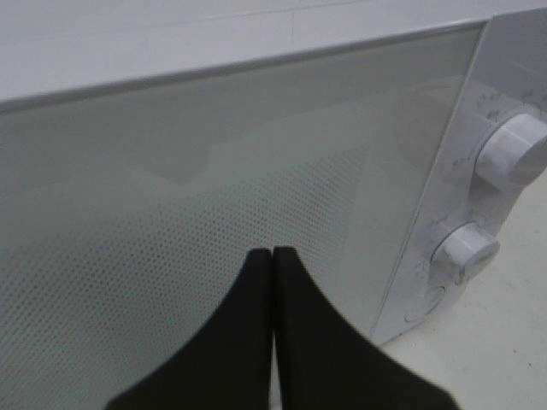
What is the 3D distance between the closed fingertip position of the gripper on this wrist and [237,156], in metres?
0.04

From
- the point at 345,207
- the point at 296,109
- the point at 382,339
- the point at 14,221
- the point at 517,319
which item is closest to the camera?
the point at 14,221

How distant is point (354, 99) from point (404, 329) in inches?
7.54

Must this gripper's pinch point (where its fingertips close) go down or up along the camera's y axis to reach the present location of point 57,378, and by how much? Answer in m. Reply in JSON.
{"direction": "down", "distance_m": 0.029}

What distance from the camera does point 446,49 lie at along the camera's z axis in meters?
0.14

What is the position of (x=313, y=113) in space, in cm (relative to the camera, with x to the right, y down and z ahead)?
(1.2, -2.2, 12.5)

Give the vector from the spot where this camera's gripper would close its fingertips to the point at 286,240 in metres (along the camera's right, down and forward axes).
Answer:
(0.005, -0.012, 0.033)

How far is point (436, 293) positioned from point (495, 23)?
17.1 cm

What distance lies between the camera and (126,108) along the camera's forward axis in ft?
0.32

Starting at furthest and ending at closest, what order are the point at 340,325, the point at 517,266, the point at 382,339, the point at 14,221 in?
the point at 517,266, the point at 382,339, the point at 14,221, the point at 340,325

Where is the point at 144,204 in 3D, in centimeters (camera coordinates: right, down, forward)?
(-3.4, 0.5, 11.4)

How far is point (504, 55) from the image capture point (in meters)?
0.15

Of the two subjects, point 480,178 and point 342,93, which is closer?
point 342,93

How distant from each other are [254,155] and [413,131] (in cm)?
6.5

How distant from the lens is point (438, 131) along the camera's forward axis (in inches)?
6.34

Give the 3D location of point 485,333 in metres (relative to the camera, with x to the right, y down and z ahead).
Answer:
(0.146, 0.101, 0.292)

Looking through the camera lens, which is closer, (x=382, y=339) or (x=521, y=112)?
(x=521, y=112)

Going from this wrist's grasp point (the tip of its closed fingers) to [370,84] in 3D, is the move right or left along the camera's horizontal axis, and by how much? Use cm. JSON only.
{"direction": "right", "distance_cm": 3.0}

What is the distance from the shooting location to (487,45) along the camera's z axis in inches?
5.69

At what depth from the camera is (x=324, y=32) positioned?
122 millimetres

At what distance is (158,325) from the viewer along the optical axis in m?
0.14

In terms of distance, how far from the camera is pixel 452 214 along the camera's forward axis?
20.5 centimetres

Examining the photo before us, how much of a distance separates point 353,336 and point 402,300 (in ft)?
0.58

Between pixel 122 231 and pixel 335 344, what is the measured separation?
6.8 cm

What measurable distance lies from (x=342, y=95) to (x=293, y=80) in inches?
0.75

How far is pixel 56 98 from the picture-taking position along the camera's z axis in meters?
0.09
